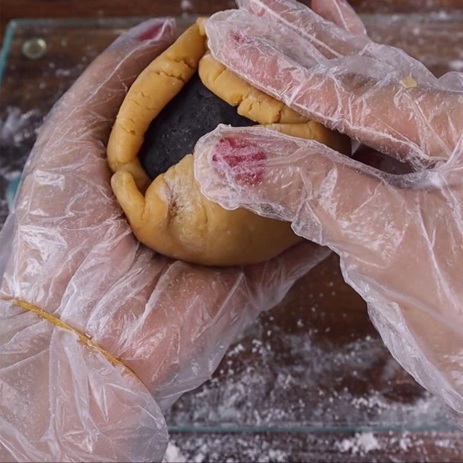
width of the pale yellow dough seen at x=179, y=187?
around 0.081 metres
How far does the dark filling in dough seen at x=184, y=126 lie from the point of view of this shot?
around 0.305 metres
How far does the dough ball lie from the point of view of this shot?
around 0.297 metres
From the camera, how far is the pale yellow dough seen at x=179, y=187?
around 0.296 metres
